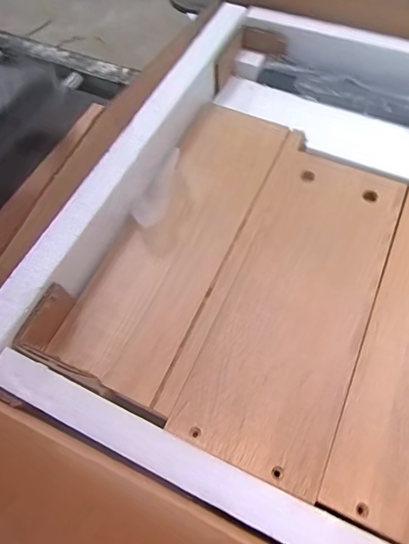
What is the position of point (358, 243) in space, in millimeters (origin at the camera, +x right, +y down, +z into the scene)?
(143, -27, 409)

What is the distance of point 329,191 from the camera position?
0.44 meters

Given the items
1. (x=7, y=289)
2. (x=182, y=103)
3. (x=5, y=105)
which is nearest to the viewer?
(x=7, y=289)

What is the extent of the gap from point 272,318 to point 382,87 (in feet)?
0.99

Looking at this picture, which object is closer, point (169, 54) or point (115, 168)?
point (115, 168)

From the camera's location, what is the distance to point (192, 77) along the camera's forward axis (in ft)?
1.52

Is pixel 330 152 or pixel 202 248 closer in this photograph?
pixel 202 248

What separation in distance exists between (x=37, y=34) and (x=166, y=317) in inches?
88.79

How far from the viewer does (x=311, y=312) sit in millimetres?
378

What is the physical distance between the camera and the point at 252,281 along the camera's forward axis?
39.3cm

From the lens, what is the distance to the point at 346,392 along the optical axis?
13.62 inches

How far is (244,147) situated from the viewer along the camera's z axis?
0.47 metres

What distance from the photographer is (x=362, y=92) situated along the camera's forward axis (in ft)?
1.59

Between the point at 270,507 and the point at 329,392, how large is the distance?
0.352 ft

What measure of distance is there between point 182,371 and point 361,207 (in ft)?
0.76

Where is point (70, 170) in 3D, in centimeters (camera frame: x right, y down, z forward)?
(-12.1, -9.3, 40.4)

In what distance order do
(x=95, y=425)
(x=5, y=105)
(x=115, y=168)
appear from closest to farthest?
(x=95, y=425)
(x=115, y=168)
(x=5, y=105)

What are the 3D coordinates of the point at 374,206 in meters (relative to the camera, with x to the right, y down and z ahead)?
(0.166, -0.064, 0.425)

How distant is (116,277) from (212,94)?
251 millimetres

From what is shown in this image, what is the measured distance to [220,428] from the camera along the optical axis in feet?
1.11

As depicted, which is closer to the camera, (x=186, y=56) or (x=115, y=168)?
(x=115, y=168)

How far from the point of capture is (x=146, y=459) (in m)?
0.28

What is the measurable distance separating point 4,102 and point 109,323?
414 mm
